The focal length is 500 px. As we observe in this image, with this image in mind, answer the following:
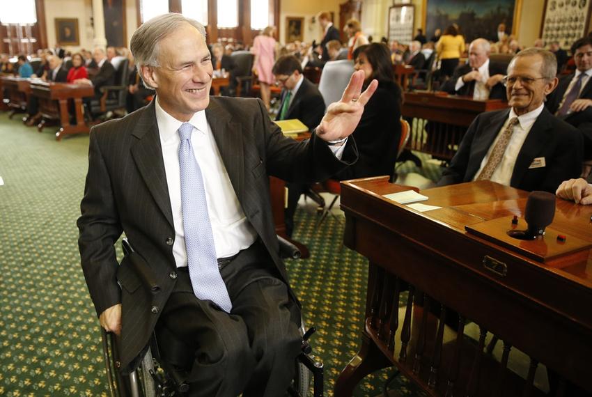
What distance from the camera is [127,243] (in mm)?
1700

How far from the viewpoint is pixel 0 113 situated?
35.5 ft

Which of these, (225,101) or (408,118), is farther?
(408,118)

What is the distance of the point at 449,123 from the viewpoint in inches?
197

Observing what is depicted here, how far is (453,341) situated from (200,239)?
103 centimetres

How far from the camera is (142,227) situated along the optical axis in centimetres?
158

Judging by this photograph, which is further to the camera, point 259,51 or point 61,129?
point 259,51

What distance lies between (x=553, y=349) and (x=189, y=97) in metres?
1.20

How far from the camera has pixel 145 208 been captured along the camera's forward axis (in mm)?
1558

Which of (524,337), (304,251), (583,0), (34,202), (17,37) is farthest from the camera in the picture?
(17,37)

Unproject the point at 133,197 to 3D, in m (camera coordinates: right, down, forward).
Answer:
(-0.51, 0.00, 1.57)

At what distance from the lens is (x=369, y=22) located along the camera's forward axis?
1827cm

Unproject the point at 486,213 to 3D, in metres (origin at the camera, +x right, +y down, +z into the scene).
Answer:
(0.60, 0.05, 1.58)

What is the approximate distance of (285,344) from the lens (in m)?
1.45

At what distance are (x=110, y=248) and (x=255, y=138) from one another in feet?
1.98

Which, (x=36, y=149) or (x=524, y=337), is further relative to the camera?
(x=36, y=149)

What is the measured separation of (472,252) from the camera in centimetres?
130

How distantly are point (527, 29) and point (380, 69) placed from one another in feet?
42.5

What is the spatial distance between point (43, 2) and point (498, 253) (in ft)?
65.1

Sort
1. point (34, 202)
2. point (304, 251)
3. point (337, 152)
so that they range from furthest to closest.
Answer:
1. point (34, 202)
2. point (304, 251)
3. point (337, 152)

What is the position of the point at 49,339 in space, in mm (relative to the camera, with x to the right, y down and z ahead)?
(-1204, 688, 2457)

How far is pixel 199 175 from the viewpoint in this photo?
1604 mm

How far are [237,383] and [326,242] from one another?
2280 mm
